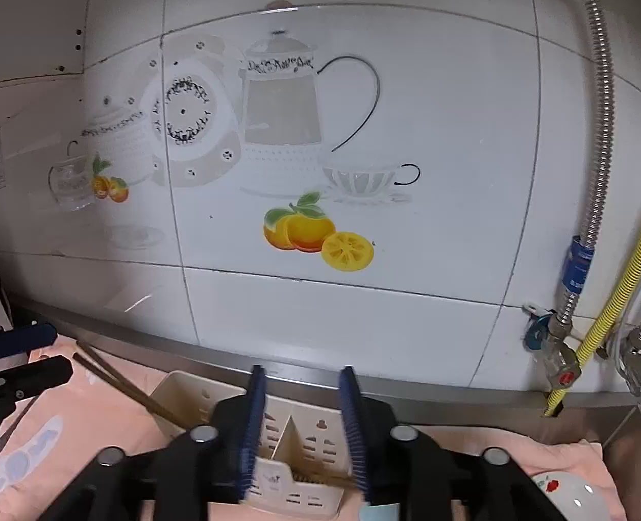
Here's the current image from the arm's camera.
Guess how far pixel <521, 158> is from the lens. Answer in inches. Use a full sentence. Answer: Pixel <521, 158> has a depth from the camera of 8.2 inches.
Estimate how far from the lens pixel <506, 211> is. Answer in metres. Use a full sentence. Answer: In camera coordinates, pixel <506, 211> has a depth of 0.229 metres.
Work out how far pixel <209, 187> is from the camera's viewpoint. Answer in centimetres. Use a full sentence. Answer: Relative to the camera, pixel <209, 187> sits at a depth of 27.4 centimetres.
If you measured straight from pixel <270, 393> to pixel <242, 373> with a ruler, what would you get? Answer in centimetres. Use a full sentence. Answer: distance from pixel <270, 393> to pixel <242, 373> is roughly 3.9 centimetres
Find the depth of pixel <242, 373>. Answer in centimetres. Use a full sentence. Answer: The range from the camera to pixel <242, 373> is 32.7 centimetres.
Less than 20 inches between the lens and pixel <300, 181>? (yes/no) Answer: yes
